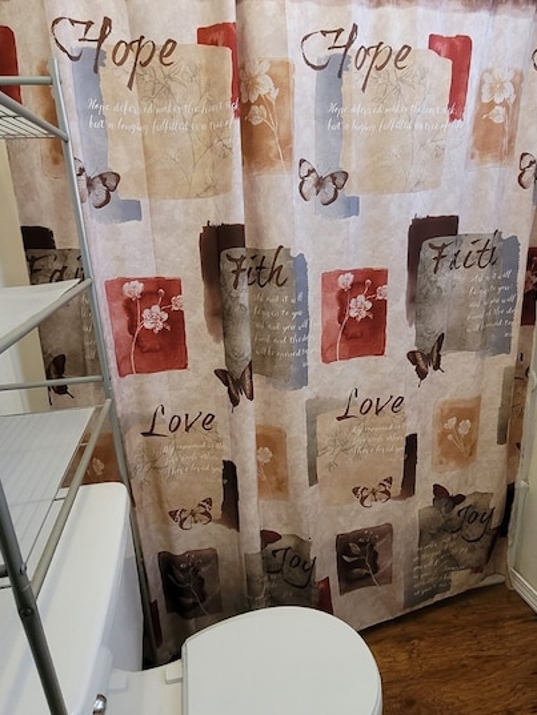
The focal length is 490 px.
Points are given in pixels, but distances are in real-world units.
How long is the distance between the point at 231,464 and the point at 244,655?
461mm

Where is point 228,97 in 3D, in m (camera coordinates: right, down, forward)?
(-0.08, -0.56, 1.09)

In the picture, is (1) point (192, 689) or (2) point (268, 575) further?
(2) point (268, 575)

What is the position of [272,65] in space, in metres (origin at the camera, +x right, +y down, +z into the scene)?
(0.01, -0.63, 1.09)

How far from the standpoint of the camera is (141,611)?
1265 millimetres

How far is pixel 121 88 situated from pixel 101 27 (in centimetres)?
12

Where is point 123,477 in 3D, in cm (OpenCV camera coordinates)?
(-35, 30, 120)

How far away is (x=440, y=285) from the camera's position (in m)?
1.32

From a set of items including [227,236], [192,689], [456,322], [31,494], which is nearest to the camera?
[31,494]

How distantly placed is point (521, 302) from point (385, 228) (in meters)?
0.50

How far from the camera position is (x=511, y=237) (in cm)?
134

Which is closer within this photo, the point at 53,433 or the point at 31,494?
the point at 31,494

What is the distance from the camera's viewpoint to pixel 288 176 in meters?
1.13

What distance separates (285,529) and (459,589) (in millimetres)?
714

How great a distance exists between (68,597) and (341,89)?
46.3 inches

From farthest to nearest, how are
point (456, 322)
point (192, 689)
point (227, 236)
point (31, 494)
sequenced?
point (456, 322) → point (227, 236) → point (192, 689) → point (31, 494)

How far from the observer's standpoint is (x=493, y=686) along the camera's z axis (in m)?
1.35

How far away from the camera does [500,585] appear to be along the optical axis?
67.1 inches

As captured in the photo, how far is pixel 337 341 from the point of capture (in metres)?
1.29

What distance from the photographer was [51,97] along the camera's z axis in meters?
1.08

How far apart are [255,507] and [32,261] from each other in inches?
32.3

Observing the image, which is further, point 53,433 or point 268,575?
point 268,575

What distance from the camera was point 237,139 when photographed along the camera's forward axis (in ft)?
3.61
